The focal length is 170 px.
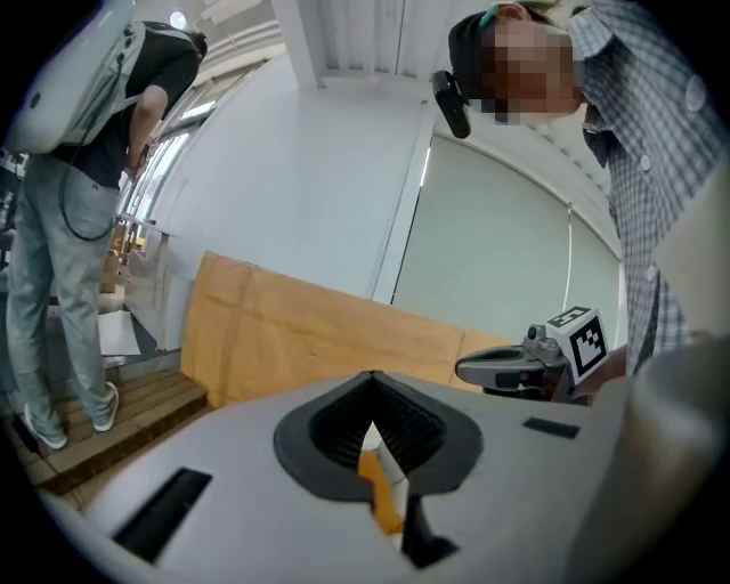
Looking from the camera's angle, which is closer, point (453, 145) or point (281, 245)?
point (281, 245)

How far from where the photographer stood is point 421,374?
0.81 metres

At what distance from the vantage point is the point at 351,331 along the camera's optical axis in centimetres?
81.8

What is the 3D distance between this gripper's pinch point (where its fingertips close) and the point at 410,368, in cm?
81.5

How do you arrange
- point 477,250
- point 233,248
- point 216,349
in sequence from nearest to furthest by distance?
point 216,349, point 233,248, point 477,250

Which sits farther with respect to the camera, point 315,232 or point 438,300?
point 438,300

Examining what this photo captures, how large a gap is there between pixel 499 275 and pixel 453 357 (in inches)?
28.83

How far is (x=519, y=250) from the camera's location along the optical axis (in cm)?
108.3

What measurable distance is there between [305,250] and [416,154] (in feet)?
3.13

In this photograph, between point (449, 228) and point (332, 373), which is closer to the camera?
point (332, 373)

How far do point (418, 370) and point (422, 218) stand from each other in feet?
3.09

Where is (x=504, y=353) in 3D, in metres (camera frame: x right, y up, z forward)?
(0.196, -0.091, 0.199)

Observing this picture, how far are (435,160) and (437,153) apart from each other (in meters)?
0.09

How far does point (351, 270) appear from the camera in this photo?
896 millimetres

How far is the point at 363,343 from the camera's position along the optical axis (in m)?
0.82

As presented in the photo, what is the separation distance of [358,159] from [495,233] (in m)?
1.10

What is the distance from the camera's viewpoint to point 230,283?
80.0cm

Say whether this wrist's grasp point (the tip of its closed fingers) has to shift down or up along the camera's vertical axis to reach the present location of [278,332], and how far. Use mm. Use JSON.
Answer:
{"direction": "down", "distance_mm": 164}

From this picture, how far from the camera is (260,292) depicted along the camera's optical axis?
810 millimetres

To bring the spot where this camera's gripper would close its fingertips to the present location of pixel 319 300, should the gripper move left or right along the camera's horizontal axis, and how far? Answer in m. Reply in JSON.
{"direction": "left", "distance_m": 0.239}

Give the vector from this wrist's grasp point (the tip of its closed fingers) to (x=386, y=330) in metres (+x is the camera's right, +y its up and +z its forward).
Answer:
(0.085, -0.145, 0.712)

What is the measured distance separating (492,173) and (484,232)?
59.6 centimetres

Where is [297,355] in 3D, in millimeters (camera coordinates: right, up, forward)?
(-352, -332, 801)

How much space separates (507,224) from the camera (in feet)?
3.56

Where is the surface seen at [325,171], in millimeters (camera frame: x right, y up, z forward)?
(-255, 730, 925)

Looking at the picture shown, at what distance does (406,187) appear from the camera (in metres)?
0.92

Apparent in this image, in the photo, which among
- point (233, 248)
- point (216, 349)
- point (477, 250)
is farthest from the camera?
point (477, 250)
